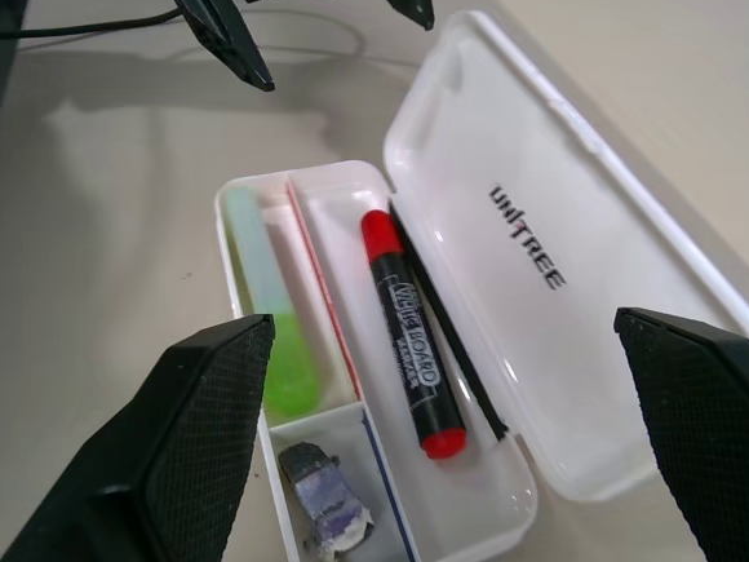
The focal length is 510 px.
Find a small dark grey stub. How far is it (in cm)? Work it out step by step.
Location: (324, 490)
Edges: (307, 442), (349, 549)
Size in the image = √((349 − 307)² + (549 − 442)²) = 115 px
Real size ≈ 3.9 cm
Distance from the camera = focal length × real size / size in the image = 510 × 3.9 / 115 = 17.3 cm
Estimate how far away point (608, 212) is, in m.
0.165
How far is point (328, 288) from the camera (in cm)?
24.1
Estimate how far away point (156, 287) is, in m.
0.236
